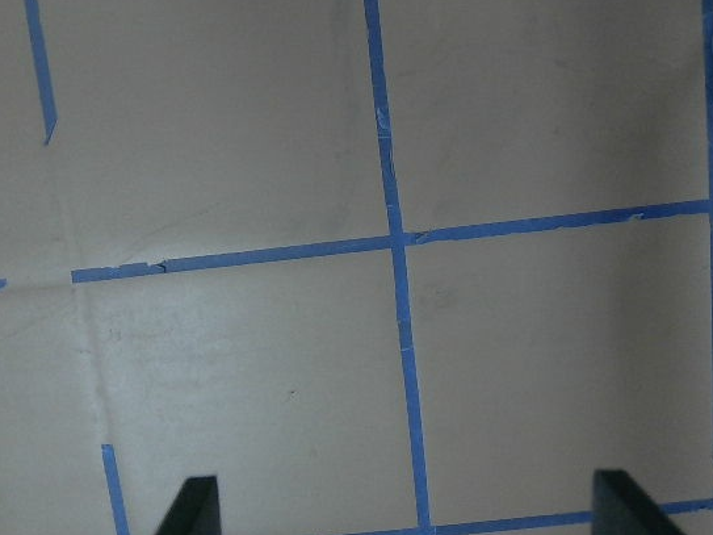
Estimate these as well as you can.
Input: Guess how far the spot at x=9, y=228 is from the lens. Measure in centimetres. A rough figure will do. Spell it out.
Output: Forty-six centimetres.
Input: Based on this photo, what's the distance between the spot at x=398, y=317 and the spot at x=415, y=497? Measure in centimetres. A rough figure will do. Spell it out.
Output: Fifteen centimetres.
Input: Need depth of the spot at x=398, y=317 from the camera. Measure in centimetres. A rough figure will do. Spell it out.
Output: Forty-seven centimetres.
